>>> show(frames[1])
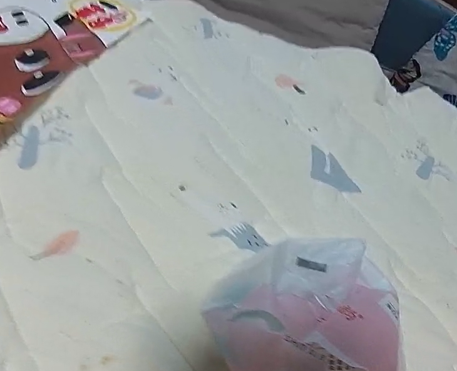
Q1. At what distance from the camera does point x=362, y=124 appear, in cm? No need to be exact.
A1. 34

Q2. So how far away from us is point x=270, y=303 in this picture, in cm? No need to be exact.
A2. 15

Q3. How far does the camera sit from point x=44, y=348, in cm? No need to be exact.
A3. 15

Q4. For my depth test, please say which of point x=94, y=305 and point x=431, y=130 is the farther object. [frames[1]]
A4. point x=431, y=130

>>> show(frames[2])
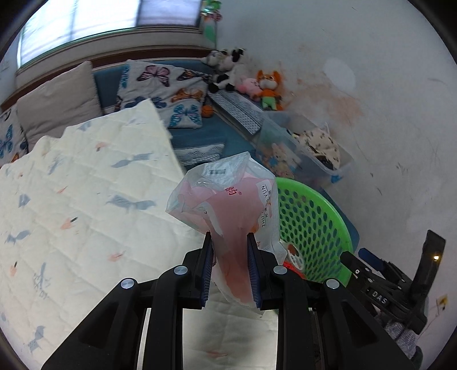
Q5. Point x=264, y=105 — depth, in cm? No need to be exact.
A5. 97

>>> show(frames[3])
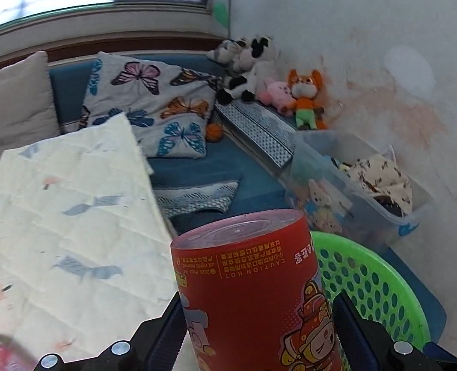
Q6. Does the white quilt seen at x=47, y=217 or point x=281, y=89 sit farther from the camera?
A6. point x=281, y=89

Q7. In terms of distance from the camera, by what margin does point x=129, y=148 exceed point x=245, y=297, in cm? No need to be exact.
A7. 36

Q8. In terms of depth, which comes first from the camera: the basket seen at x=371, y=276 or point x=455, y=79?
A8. basket seen at x=371, y=276

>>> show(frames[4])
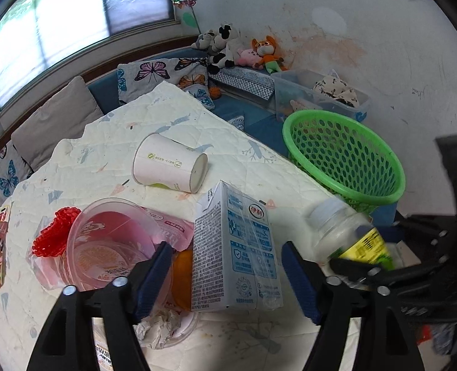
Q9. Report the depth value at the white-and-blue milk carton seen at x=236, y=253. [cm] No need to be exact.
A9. 13

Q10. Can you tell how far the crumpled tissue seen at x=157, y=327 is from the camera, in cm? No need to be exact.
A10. 11

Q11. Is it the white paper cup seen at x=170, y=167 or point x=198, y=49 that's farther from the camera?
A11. point x=198, y=49

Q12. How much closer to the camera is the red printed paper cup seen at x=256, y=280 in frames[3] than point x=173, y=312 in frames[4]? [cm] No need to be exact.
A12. 5

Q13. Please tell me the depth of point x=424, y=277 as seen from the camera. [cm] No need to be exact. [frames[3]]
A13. 70

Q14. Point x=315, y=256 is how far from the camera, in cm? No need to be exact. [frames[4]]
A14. 19

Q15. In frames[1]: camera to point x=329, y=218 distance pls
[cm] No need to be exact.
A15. 25

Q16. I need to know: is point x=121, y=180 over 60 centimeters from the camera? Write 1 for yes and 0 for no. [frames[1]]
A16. 0

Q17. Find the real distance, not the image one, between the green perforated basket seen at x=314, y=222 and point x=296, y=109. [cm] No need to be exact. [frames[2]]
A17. 78

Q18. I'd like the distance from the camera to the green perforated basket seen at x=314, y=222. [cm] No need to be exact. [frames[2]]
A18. 40

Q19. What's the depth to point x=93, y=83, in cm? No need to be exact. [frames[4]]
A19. 82

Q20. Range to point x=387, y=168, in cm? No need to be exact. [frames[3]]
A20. 68

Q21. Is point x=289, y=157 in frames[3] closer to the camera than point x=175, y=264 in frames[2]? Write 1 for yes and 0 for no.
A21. 0

